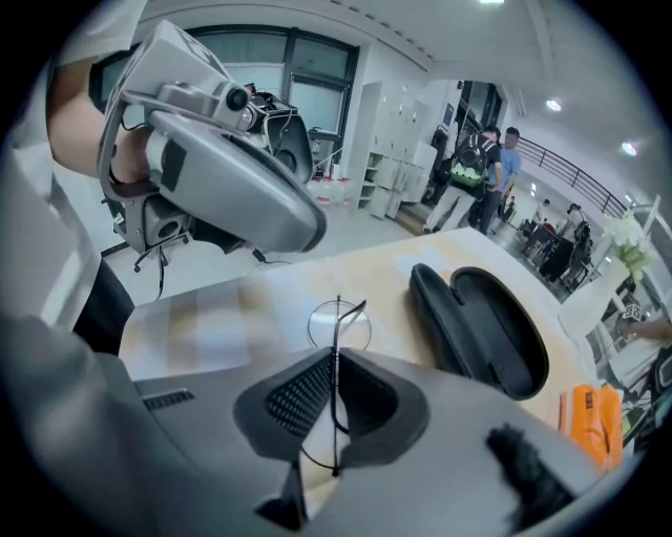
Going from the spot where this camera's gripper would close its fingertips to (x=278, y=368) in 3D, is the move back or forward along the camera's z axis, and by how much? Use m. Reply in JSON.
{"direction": "back", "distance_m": 0.035}

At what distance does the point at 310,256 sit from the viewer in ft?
4.942

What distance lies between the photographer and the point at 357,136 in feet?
5.759

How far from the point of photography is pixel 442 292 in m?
0.158

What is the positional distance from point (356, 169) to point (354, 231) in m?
0.906

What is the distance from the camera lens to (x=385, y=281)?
0.614 feet

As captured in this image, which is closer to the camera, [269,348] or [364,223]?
[269,348]

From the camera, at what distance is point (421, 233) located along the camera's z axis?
206.5 cm

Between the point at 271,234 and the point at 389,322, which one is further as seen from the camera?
the point at 389,322

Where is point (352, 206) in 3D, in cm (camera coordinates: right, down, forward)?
(21.2, -95.5, 227.4)

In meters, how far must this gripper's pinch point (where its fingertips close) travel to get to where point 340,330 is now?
0.030

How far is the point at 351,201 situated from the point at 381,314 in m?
2.360

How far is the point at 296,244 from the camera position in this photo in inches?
2.79

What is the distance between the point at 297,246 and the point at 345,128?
107.42 inches

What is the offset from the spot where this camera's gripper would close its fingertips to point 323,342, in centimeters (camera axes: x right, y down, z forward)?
(-0.5, 0.8, 1.9)

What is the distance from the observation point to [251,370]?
6.5 centimetres

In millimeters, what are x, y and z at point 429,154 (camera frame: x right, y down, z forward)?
(1486, -1865, 2019)

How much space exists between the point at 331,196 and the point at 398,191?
3.308ft

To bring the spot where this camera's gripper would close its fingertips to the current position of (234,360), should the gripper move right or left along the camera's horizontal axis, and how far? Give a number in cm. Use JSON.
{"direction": "left", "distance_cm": 7.5}

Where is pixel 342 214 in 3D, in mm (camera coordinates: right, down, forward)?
(68, -805, 2233)

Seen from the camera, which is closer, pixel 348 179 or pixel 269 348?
pixel 269 348

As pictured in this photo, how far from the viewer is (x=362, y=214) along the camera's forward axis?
2359 millimetres

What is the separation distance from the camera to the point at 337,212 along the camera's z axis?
226.2 centimetres

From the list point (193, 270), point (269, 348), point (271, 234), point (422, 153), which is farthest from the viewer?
point (422, 153)

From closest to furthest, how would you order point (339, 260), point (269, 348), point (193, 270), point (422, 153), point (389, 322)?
1. point (269, 348)
2. point (389, 322)
3. point (339, 260)
4. point (193, 270)
5. point (422, 153)

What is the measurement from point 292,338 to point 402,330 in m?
0.103

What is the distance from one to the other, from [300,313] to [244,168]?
0.121 m
